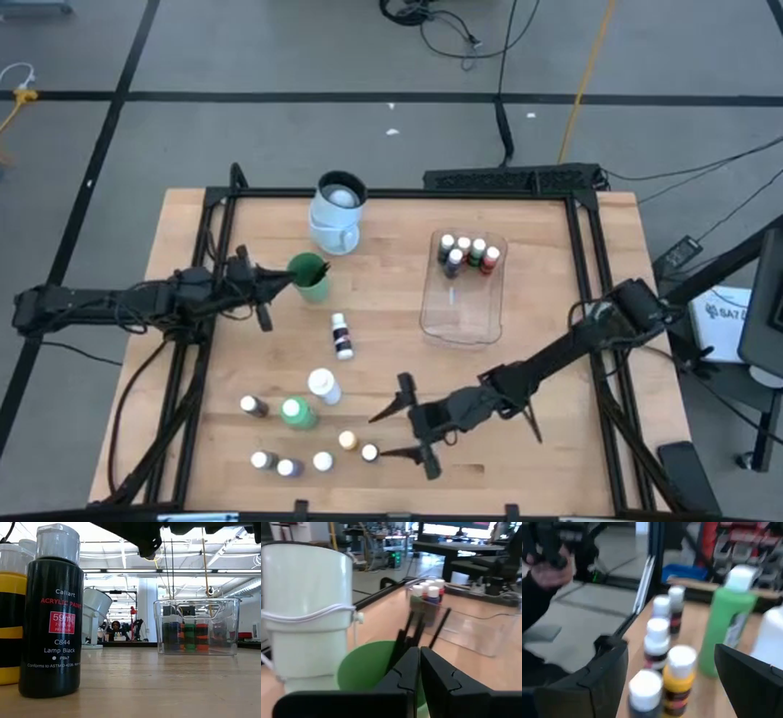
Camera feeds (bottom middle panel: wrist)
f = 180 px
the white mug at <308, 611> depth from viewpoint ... 197 millimeters
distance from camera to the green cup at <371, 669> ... 187 millimeters
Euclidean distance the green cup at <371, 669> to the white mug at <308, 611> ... 93 millimeters
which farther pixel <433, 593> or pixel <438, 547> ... Pixel <438, 547>
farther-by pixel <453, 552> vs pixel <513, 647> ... 689 millimeters
